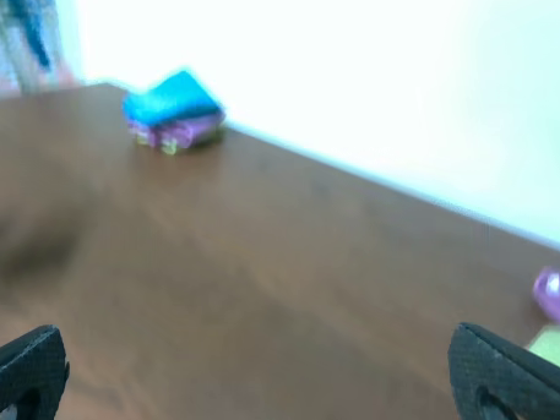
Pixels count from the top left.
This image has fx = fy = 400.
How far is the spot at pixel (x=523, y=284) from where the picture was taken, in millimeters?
490
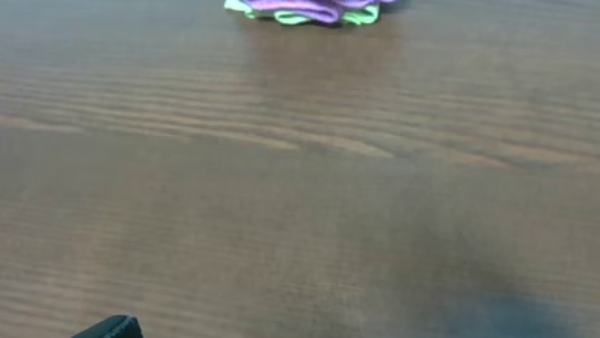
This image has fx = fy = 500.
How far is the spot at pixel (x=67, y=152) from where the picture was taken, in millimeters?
359
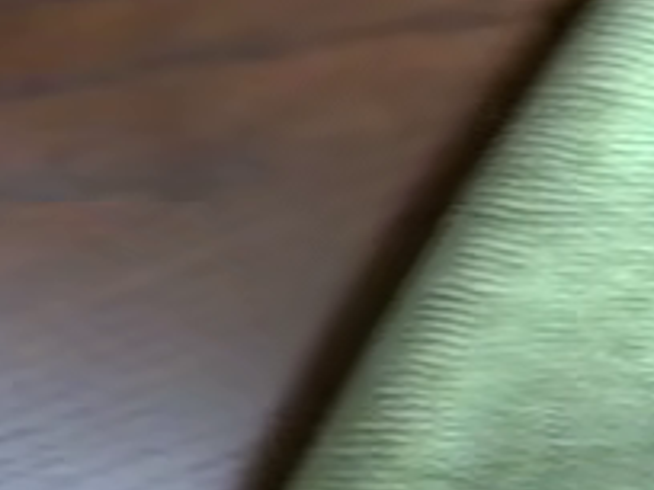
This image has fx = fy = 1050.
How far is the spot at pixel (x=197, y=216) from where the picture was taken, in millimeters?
180
